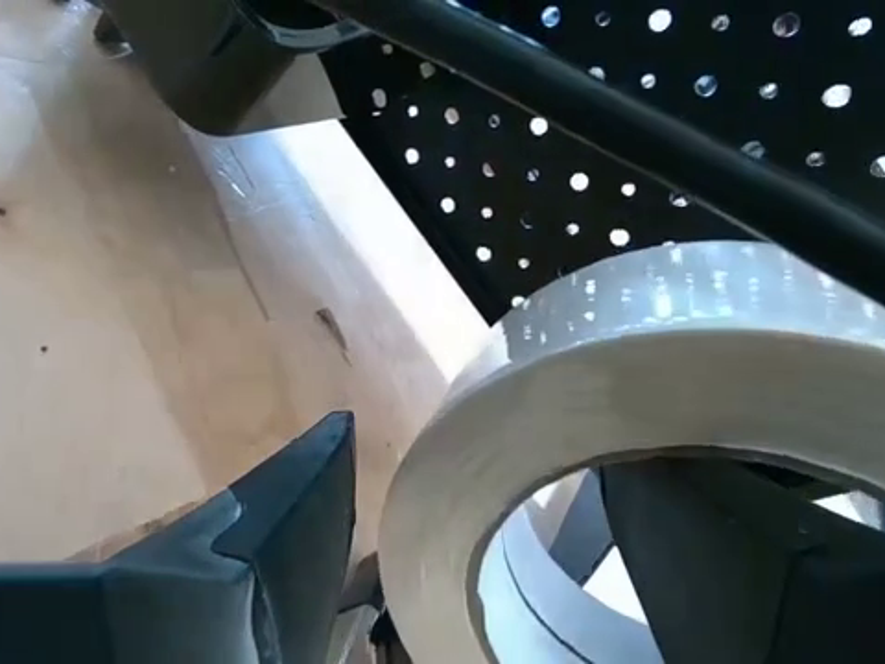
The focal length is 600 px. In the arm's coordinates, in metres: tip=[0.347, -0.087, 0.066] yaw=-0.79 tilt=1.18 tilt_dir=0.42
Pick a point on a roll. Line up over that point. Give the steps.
Roll: at (692, 399)
Where the gripper would land: (485, 435)
Gap right in the picture: about -0.002 m
Gap up in the picture: about -0.012 m, ignoring height (the point only appears above the landing spot because of the viewpoint)
Picture right, in the arm's axes = (cos(yaw), sin(yaw)) = (cos(-0.79), sin(-0.79)) = (0.704, -0.710)
Picture up, in the arm's axes = (-sin(yaw), cos(yaw)) = (0.710, 0.704)
Move = gap right * picture right + gap up * picture up = -0.002 * (0.704, -0.710) + (-0.012) * (0.710, 0.704) = (-0.010, -0.007) m
Goal = tip + move = (0.347, -0.087) + (-0.010, -0.007) = (0.337, -0.094) m
Distance to move = sqrt((-0.010)^2 + (-0.007)^2) = 0.012 m
Lined up before the move (within 0.02 m)? 0.012 < 0.02, so yes
